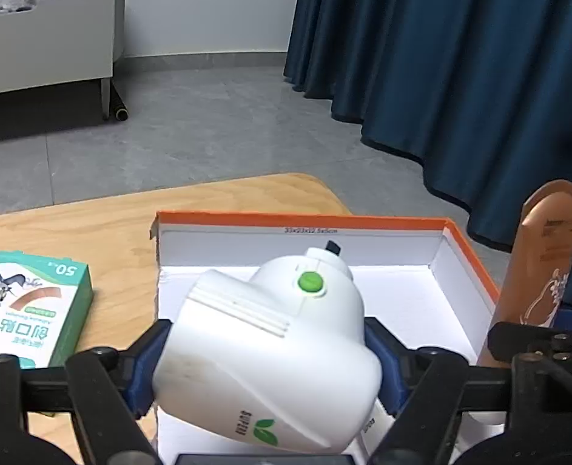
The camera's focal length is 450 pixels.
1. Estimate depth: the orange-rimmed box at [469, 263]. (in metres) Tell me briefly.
In camera coordinates, the orange-rimmed box at [469, 263] has a depth of 0.282 metres.
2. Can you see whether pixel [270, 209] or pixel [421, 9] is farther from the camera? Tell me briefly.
Ranking pixel [270, 209] and pixel [421, 9] by depth, the farther comes out as pixel [421, 9].
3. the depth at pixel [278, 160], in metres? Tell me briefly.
Measured from the camera, pixel [278, 160] is 1.109 metres away.
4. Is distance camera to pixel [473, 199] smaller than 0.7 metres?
no
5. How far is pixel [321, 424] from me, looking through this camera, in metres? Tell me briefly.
The distance from the camera to pixel [321, 424] is 0.109 metres.
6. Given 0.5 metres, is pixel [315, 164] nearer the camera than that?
no
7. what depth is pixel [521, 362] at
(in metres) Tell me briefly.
The distance between the lens and pixel [521, 362] is 0.091 metres.
